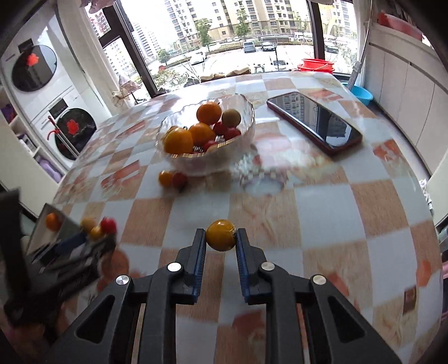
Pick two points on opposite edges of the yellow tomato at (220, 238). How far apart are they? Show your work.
Actual size ≈ 2.2 cm
Edge pixels: (220, 219), (220, 251)
Size in the image = 251 - 219 = 32 px
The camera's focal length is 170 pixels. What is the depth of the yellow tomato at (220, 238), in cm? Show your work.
Distance = focal length * actual size / size in the image = 170 * 2.2 / 32 = 11.7 cm
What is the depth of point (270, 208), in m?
0.155
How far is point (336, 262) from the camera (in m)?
0.109
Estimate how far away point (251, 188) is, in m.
0.175
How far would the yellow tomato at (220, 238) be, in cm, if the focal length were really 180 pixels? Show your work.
Distance = focal length * actual size / size in the image = 180 * 2.2 / 32 = 12.4 cm
